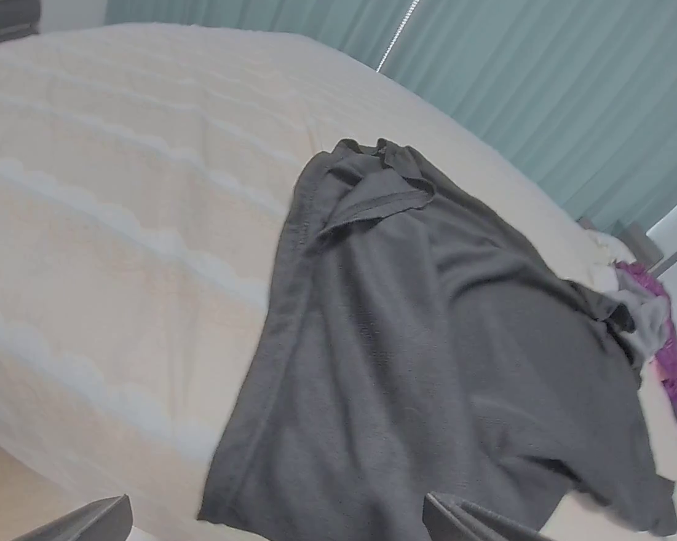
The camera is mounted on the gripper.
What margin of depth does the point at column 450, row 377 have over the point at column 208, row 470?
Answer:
Around 4.9 cm
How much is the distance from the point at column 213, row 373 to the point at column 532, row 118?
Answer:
Around 183.5 cm
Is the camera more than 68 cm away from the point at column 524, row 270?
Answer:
No
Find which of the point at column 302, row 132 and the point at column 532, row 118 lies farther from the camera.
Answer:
The point at column 532, row 118
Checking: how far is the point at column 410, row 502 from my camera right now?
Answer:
Around 10.8 cm
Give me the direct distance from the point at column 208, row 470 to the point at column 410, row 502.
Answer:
Around 8.4 cm
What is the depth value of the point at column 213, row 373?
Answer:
Around 11.5 cm
